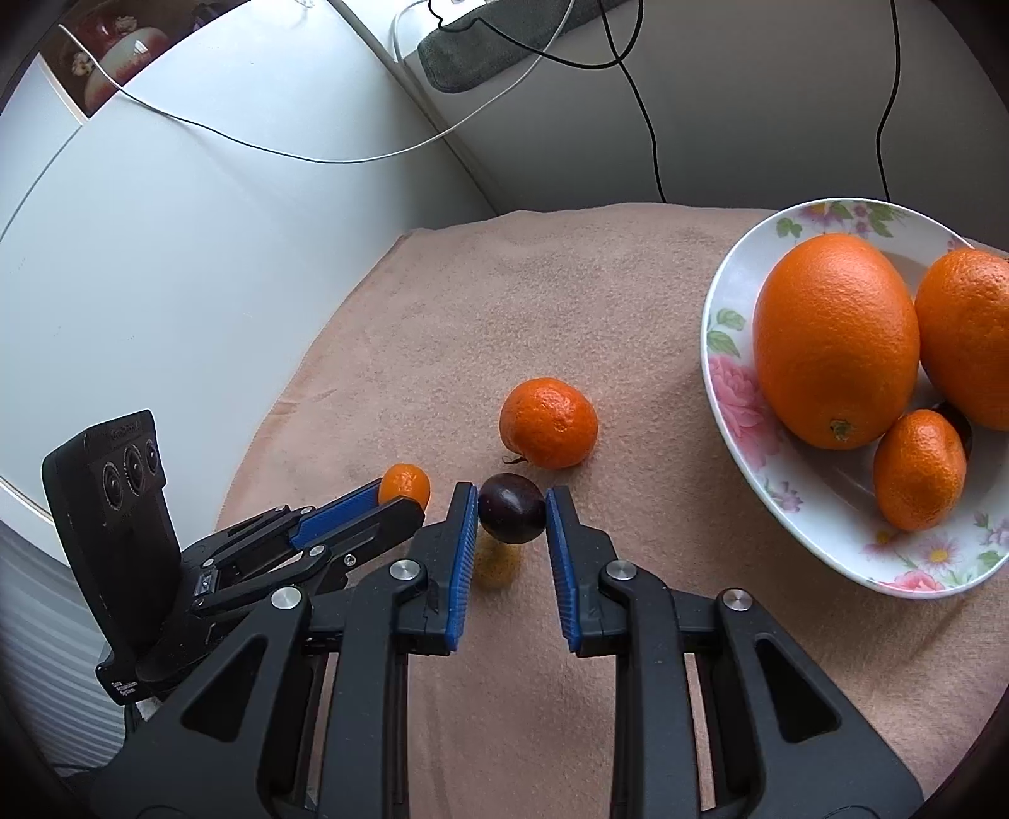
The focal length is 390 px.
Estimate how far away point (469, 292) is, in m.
0.278
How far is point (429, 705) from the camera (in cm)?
12.9
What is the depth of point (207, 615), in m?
0.096
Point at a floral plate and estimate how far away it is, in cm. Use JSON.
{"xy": [818, 493], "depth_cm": 9.0}
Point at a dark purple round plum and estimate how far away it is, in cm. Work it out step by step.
Pixel: (509, 504)
Edges: (512, 473), (512, 544)
Size in the image = 544 - 473 = 71 px
Actual size ≈ 2.3 cm
Distance from the camera = focal length * actual size / size in the image = 390 * 2.3 / 71 = 12.6 cm
